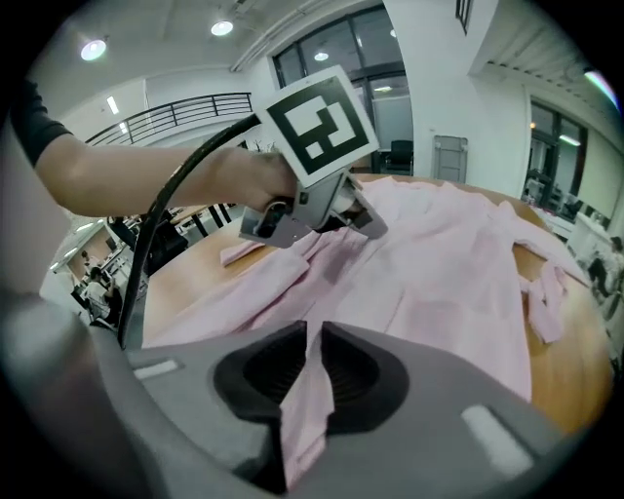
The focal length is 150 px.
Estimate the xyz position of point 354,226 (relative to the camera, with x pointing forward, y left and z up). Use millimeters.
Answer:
(148, -43, 24)

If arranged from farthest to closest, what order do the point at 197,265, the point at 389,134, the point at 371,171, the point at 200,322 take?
the point at 371,171 > the point at 389,134 > the point at 197,265 > the point at 200,322

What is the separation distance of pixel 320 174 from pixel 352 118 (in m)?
0.046

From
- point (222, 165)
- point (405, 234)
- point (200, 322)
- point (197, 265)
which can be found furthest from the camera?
point (197, 265)

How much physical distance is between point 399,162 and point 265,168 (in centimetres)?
371.5

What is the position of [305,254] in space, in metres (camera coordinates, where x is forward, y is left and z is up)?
(0.213, 0.011, -0.008)

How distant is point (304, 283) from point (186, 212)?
1997mm

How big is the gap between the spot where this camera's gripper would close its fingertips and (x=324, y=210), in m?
0.087

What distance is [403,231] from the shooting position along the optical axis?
227 millimetres

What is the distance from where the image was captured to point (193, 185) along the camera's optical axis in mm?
97

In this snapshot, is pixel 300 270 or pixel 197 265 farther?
pixel 197 265

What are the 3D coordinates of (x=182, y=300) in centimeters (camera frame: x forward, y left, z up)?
(21.9, 25.0, -9.9)

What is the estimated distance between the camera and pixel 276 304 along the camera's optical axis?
16.3 cm

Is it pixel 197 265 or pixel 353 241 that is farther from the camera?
pixel 197 265

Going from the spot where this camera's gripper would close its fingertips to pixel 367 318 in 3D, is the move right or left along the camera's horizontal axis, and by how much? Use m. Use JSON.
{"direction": "right", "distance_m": 0.060}

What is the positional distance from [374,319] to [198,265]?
1.263 feet

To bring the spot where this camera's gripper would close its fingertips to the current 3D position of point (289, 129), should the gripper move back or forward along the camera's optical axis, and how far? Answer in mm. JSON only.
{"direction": "back", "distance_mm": 31}

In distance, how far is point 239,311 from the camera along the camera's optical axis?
156 mm

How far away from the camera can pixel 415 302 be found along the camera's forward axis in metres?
0.127

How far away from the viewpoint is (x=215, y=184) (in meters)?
0.104

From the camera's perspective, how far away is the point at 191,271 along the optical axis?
293mm

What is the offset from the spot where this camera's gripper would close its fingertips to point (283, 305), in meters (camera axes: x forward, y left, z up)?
(0.054, 0.027, -0.011)

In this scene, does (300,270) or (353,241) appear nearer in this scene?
(300,270)

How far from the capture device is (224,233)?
0.428m

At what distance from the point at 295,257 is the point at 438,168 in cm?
353.8

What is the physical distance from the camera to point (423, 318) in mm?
111

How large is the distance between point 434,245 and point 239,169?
264 mm
